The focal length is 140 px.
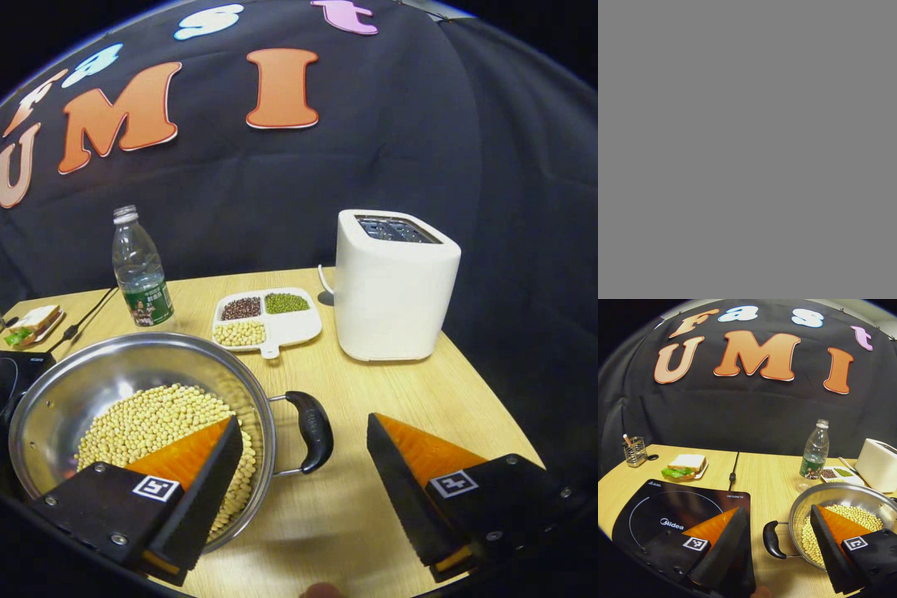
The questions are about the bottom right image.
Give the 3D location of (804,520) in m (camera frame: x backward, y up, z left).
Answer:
(-0.209, -0.156, -0.101)

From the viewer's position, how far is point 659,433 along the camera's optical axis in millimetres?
677

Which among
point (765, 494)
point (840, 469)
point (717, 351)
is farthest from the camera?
point (717, 351)

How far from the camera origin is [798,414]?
0.555 metres

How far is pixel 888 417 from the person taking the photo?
465mm

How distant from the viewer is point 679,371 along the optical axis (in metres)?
0.527

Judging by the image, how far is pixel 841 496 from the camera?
0.798 feet

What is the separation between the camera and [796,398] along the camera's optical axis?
52.8 centimetres

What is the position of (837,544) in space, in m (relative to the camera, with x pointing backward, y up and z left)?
(-0.056, -0.076, -0.056)

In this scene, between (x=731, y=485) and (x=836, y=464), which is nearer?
(x=731, y=485)

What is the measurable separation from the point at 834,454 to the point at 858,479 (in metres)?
0.293

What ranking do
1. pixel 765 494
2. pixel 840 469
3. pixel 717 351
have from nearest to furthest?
pixel 765 494
pixel 840 469
pixel 717 351

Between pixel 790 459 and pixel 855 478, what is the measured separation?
0.898ft

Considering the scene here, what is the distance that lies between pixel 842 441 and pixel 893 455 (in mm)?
349

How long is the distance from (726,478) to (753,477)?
3.30 inches

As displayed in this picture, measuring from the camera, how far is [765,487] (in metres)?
0.358

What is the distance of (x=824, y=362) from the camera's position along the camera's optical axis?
17.29 inches

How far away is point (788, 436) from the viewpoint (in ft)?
1.969

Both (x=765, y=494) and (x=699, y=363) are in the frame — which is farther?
(x=699, y=363)

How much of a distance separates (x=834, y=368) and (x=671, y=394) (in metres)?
0.818

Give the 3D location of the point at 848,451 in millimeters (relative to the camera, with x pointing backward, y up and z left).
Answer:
(-585, -21, -527)

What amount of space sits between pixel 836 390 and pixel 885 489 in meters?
0.527
